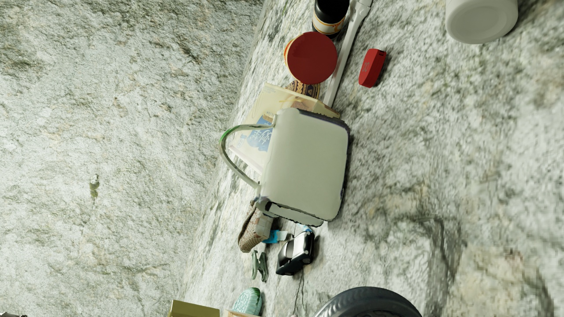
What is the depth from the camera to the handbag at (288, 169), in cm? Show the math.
Edge pixels: (218, 150), (348, 150)
Real size parallel to the image plane ≈ 18.0 cm
Apparent size = 348 - 218 = 130 px
Focal length ≈ 400 px
Distance from the camera = focal length * real size / apparent size = 400 * 18.0 / 130 = 55.4 cm
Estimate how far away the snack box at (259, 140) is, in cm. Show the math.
Edge pixels: (305, 95), (260, 174)
Real size parallel to the image plane ≈ 16.3 cm
Apparent size = sqrt((305 - 260)^2 + (174 - 95)^2) = 91 px
Distance from the camera = focal length * real size / apparent size = 400 * 16.3 / 91 = 71.6 cm
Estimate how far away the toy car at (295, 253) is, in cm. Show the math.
Edge pixels: (312, 232), (276, 273)
Real size parallel to the image plane ≈ 8.2 cm
Apparent size = sqrt((312 - 276)^2 + (273 - 232)^2) = 55 px
Distance from the camera = focal length * real size / apparent size = 400 * 8.2 / 55 = 59.6 cm
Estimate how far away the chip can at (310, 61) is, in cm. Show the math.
Edge pixels: (284, 58), (337, 58)
Real size parallel to the image plane ≈ 10.2 cm
Apparent size = 337 - 284 = 53 px
Distance from the camera = focal length * real size / apparent size = 400 * 10.2 / 53 = 77.0 cm
